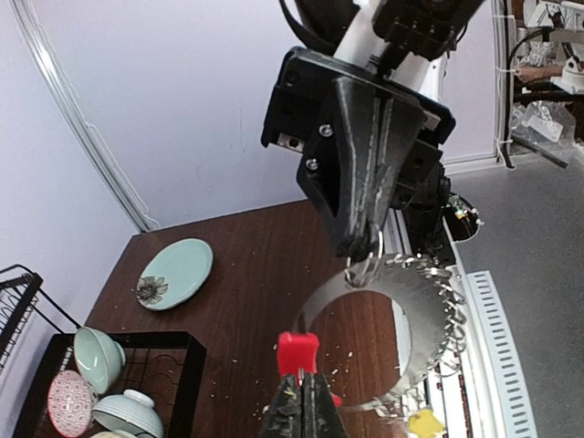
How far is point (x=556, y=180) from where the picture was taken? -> 50.5 centimeters
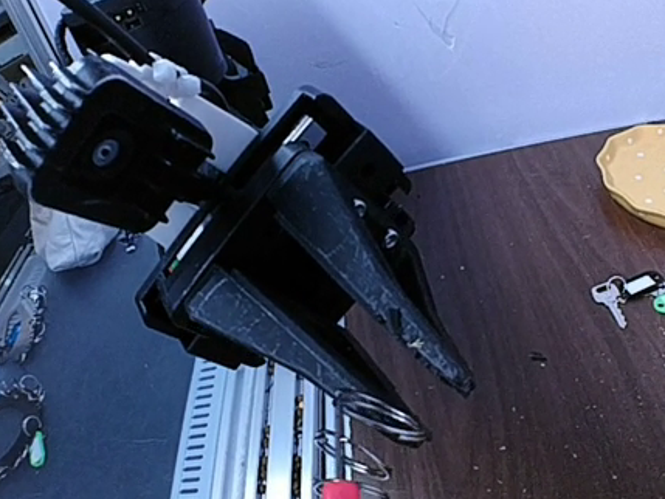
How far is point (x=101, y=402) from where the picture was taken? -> 50.4 centimeters
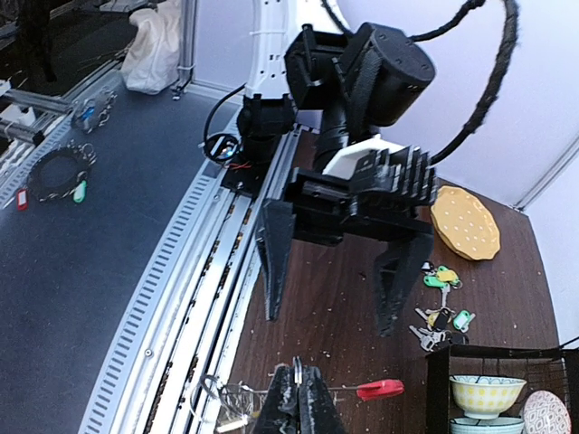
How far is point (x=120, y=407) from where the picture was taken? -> 28.6 centimeters
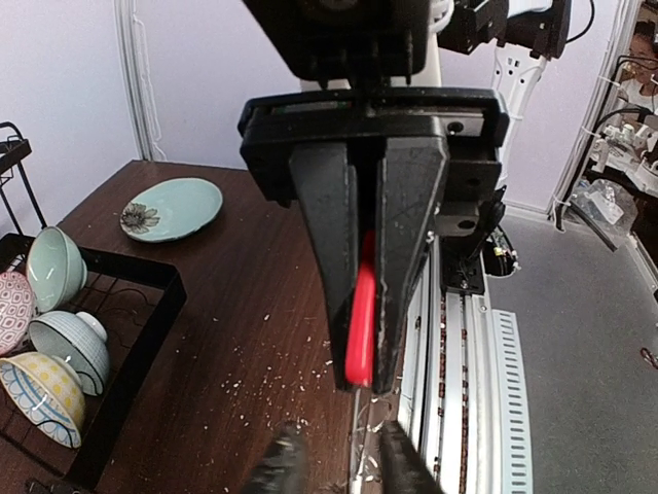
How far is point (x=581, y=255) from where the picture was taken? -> 58.1 centimeters
